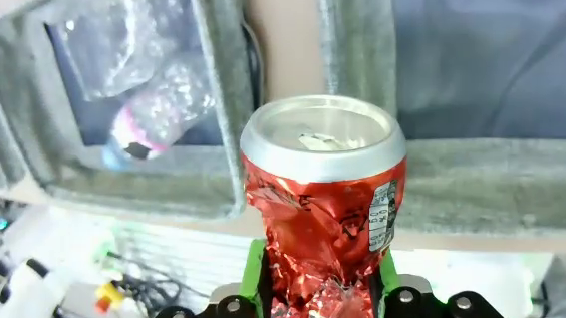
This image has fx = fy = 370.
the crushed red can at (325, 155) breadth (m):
0.045
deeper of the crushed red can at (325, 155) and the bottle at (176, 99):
bottle
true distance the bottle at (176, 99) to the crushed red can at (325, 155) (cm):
22.0
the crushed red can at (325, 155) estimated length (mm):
66
